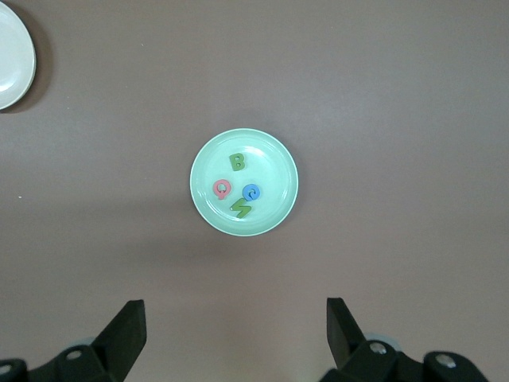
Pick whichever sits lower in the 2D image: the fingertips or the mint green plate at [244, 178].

the fingertips

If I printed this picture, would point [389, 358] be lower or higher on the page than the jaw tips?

lower

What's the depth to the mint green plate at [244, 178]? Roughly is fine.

59 cm

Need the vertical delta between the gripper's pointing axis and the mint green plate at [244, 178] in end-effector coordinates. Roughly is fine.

up 4 cm

